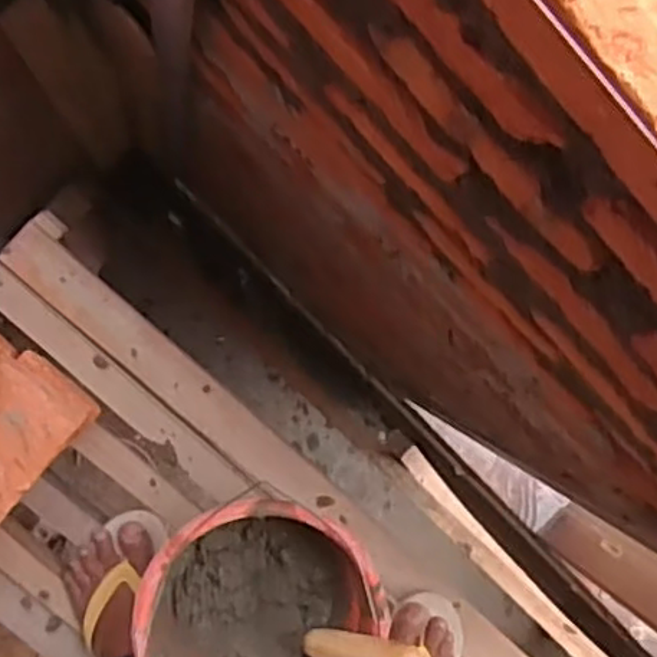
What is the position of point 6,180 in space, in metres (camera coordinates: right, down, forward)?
(-0.594, -0.271, 1.542)

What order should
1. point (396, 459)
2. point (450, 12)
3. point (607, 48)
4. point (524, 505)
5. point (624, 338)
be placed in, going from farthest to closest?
point (524, 505) > point (396, 459) > point (624, 338) > point (450, 12) > point (607, 48)

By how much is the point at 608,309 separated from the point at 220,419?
514 millimetres

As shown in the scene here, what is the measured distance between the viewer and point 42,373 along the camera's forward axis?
84.8 cm

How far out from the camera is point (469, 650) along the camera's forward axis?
1.05m

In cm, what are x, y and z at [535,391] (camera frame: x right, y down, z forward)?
(22.6, 7.2, 96.3)

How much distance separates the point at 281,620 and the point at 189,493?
0.17m

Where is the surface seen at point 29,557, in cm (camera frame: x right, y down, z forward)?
(-34.2, 26.2, 93.3)

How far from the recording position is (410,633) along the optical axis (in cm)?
98.4

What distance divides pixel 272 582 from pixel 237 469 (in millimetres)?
135

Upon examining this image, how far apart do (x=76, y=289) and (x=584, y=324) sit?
542 millimetres

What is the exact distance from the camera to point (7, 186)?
155.7 cm

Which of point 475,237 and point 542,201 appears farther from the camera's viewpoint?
point 475,237

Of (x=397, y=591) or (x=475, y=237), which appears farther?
(x=397, y=591)

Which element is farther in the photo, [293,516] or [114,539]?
[114,539]

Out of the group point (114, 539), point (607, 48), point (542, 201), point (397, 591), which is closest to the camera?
point (607, 48)

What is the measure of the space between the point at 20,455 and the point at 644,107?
66.2 centimetres

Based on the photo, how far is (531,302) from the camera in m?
0.68

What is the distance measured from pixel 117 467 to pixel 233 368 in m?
1.82

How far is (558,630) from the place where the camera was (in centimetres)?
159.1

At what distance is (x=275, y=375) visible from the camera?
2761mm

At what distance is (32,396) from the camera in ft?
2.63

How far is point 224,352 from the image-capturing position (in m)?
2.73
